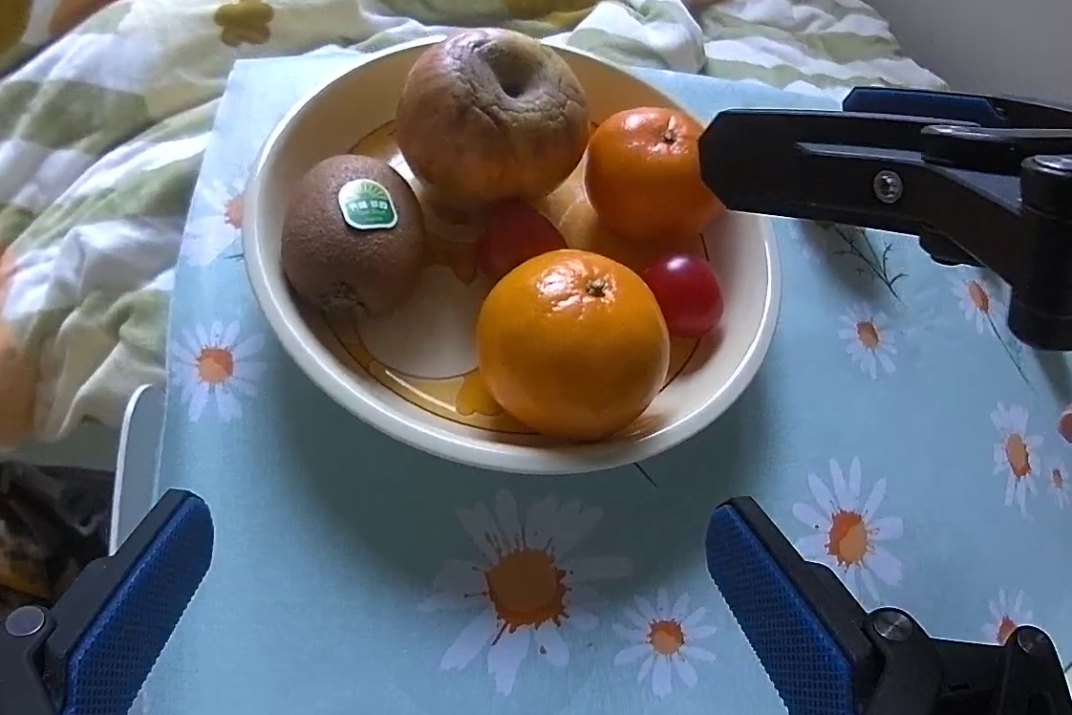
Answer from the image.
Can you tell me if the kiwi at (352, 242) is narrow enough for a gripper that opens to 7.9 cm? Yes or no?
Yes.
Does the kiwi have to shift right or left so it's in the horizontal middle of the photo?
Right.
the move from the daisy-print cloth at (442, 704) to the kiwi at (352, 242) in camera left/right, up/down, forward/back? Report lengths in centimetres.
Left by 2.8 cm, up by 14.0 cm, forward by 2.7 cm.
